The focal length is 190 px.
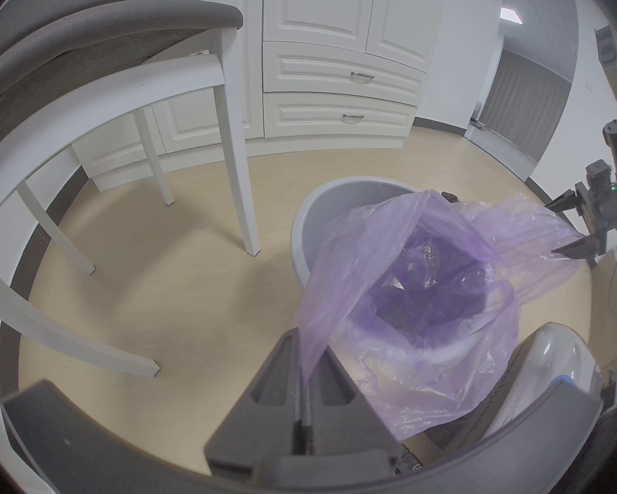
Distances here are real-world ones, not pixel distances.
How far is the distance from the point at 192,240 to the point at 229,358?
0.307m

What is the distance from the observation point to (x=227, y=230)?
18.57 inches

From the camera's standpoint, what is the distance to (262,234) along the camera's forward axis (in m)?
0.477

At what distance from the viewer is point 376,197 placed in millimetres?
259

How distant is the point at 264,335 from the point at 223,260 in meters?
0.199

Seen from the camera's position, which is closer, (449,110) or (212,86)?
(212,86)

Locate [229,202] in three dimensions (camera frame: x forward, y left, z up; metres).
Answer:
(0.543, 0.245, 0.136)

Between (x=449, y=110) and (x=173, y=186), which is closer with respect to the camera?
(x=173, y=186)

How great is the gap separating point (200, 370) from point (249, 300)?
0.163m

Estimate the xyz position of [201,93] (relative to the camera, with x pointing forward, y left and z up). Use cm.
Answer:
(46.0, 36.0, 51.8)

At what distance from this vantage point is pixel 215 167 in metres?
0.669

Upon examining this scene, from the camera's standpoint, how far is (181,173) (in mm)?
630

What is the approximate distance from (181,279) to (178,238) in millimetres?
133

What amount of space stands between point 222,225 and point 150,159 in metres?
0.283

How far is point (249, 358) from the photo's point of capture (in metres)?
0.298

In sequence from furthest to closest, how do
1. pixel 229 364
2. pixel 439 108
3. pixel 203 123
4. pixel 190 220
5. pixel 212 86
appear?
pixel 439 108
pixel 203 123
pixel 190 220
pixel 229 364
pixel 212 86

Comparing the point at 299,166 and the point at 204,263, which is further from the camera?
the point at 299,166

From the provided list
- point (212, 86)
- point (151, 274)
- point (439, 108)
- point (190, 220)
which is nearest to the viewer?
point (212, 86)

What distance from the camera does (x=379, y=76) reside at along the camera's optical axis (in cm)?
58.0

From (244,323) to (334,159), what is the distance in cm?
73.1

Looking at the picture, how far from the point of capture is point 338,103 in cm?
65.0

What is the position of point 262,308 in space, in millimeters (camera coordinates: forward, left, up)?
(359, 90, -122)

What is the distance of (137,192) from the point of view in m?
0.539
